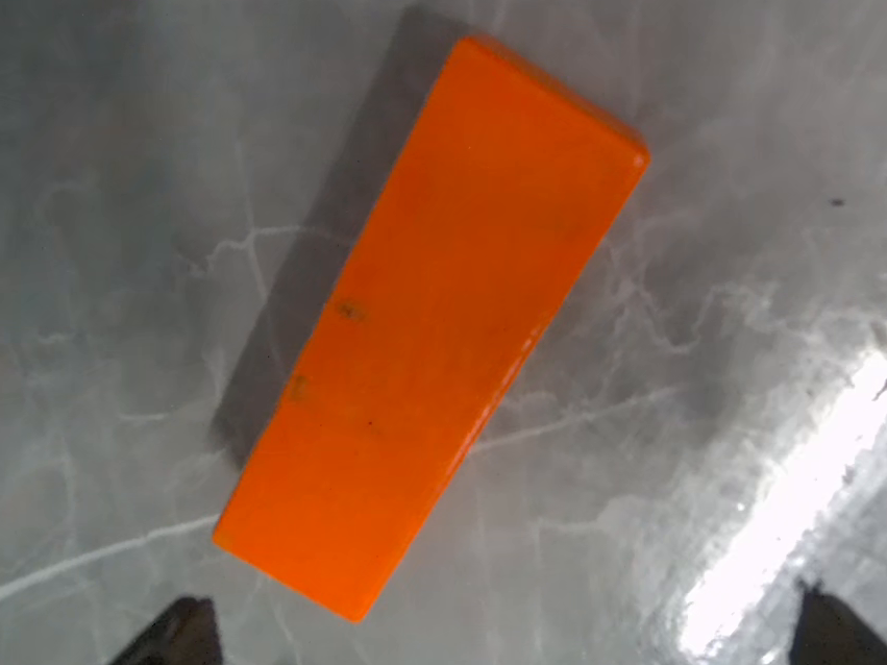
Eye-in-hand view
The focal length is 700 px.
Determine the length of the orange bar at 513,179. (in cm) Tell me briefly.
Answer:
Roughly 9.0 cm.
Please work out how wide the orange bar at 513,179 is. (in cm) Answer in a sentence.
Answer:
I'd estimate 2.9 cm.
